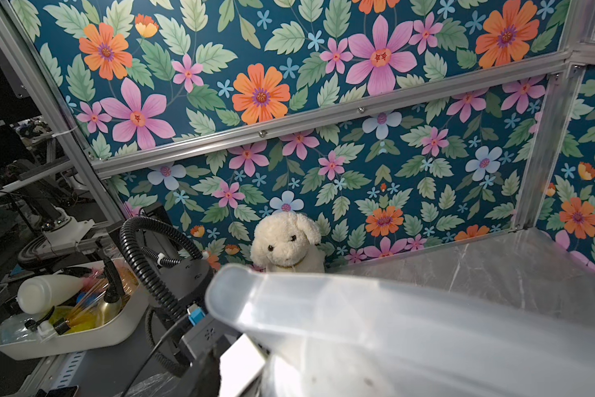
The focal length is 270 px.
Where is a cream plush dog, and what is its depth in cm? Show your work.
Position in the image: (288, 237)
Opposite edges: (253, 241), (319, 242)
Size in the image = √((319 - 253)² + (242 - 241)²) = 66 px
Actual size ≈ 14.5 cm
Depth = focal length · actual size / size in the image = 270 · 14.5 / 66 = 59.3 cm
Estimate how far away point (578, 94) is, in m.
0.558
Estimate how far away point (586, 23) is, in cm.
50.3
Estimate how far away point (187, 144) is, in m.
0.557
